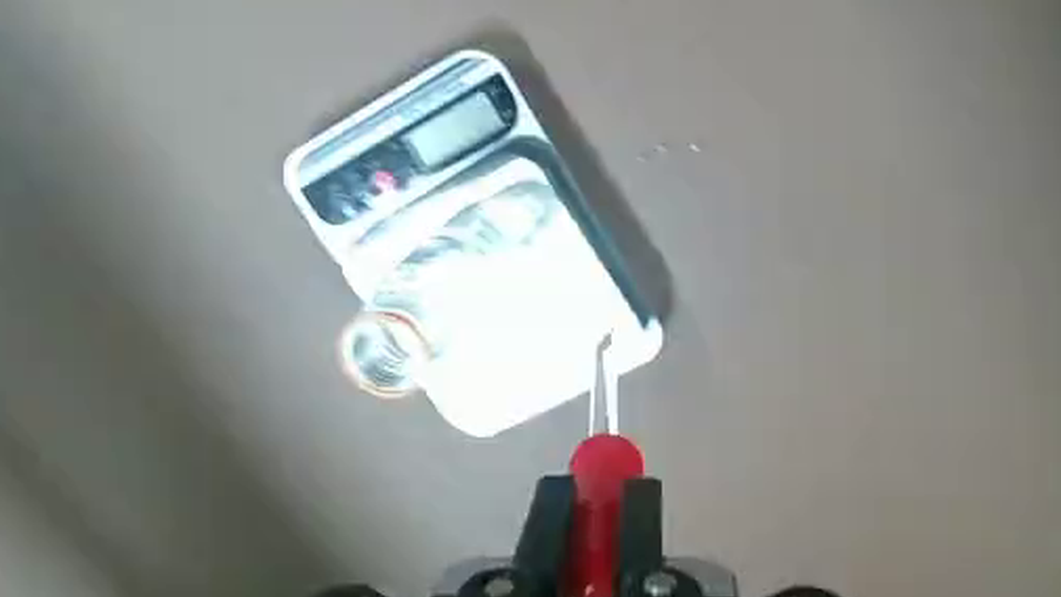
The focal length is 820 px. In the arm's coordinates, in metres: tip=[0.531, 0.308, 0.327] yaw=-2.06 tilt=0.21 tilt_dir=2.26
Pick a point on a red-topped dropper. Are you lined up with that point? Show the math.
Red-topped dropper: pixel (604, 469)
Where the gripper would land: (679, 154)
Offset right in the picture ≈ 0.000 m
Offset up in the picture ≈ 0.007 m (as if seen from straight overhead; perspective puts the point's pixel below the landing spot)
Picture right, in the arm's axes = (cos(yaw), sin(yaw)) = (cos(-2.06), sin(-2.06)) = (-0.470, -0.883)
Picture up, in the arm's axes = (-sin(yaw), cos(yaw)) = (0.883, -0.470)
Move = offset right · picture right + offset up · picture up = 0.000 · (-0.470, -0.883) + 0.007 · (0.883, -0.470) = (0.006, -0.003) m
Goal = tip + move = (0.531, 0.308) + (0.006, -0.003) = (0.537, 0.305) m
Distance to move = √(0.006² + (-0.003)²) = 0.007 m
Lined up (within 0.02 m)? 0.007 < 0.02, so yes
